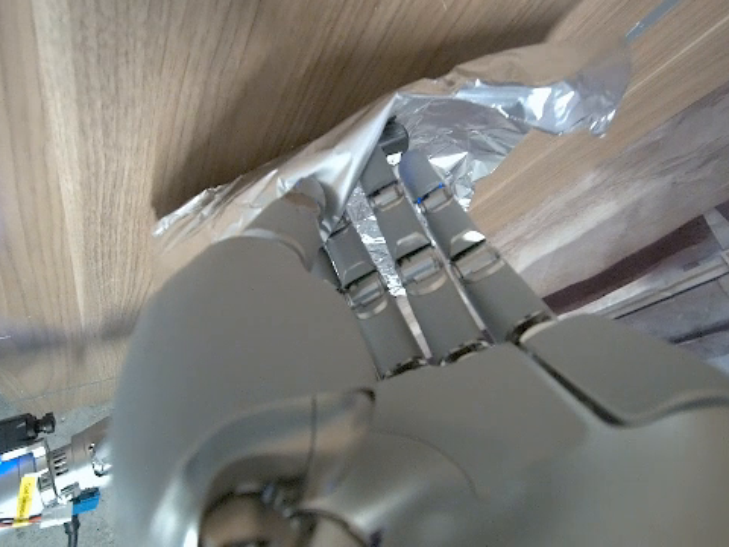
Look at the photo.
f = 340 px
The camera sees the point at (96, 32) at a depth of 13.9 cm.
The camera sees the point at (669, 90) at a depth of 39.0 cm.
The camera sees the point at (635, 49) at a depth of 29.8 cm.
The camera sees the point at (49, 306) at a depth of 31.3 cm.
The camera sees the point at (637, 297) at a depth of 48.4 cm.
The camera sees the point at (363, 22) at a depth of 18.2 cm.
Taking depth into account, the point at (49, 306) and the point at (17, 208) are 15.8 cm apart.
